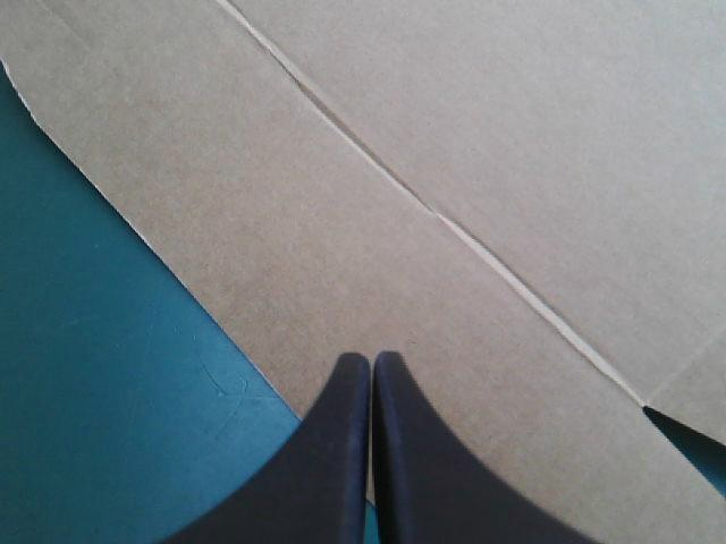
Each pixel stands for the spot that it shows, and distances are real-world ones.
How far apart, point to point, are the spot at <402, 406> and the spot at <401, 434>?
0.9 centimeters
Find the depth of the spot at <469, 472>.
7.5 centimeters
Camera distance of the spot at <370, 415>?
10.1 centimeters
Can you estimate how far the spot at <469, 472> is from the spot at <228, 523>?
3.2 centimeters
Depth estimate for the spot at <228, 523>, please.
6.3 centimeters
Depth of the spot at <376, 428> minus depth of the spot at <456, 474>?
2.6 centimeters
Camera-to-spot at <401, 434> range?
8.5 centimeters
